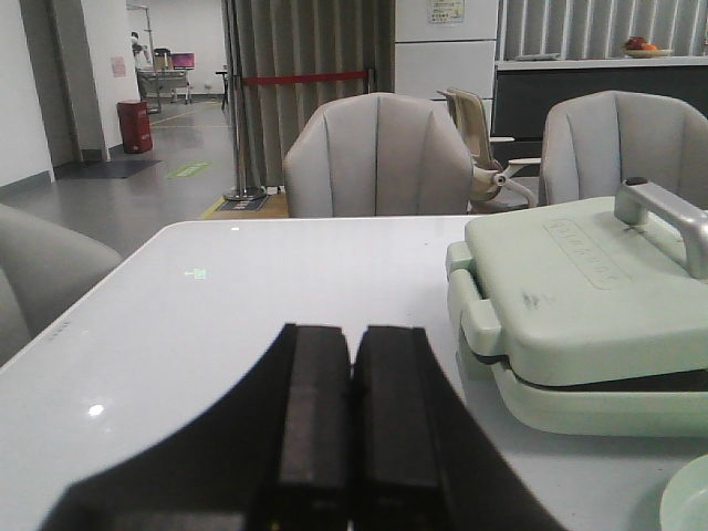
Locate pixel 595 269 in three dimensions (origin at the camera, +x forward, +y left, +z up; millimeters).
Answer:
(413, -182, -20)

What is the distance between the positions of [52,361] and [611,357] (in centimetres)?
47.8

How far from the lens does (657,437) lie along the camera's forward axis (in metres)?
0.36

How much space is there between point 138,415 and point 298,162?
0.83 meters

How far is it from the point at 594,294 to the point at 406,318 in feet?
0.76

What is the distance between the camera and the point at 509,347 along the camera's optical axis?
0.37 m

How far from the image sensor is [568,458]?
37.7cm

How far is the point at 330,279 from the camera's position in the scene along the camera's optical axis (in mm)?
683

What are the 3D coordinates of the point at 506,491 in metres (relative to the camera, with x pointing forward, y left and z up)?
(0.070, -0.019, -0.031)

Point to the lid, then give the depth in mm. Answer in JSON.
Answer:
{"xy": [575, 288], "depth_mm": 394}

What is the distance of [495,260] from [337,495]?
1.350 feet

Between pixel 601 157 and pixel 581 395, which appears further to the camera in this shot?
pixel 601 157

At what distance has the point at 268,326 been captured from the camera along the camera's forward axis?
0.57m

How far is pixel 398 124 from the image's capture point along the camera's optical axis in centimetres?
127.5

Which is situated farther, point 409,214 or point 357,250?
point 409,214

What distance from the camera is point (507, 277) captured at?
0.43 m

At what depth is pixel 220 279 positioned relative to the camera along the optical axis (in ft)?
2.28

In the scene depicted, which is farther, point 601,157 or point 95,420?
point 601,157
